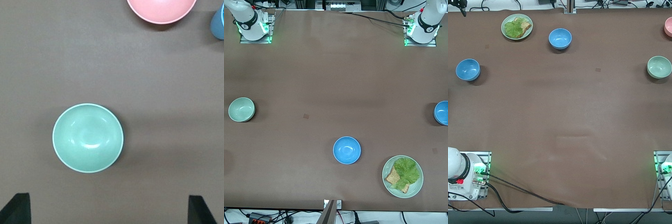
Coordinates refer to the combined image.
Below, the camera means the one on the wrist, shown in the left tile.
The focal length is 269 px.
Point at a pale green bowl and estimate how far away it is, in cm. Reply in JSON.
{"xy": [88, 137], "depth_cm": 55.5}
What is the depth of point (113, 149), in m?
0.538
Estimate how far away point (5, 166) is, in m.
0.566
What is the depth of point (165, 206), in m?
0.575
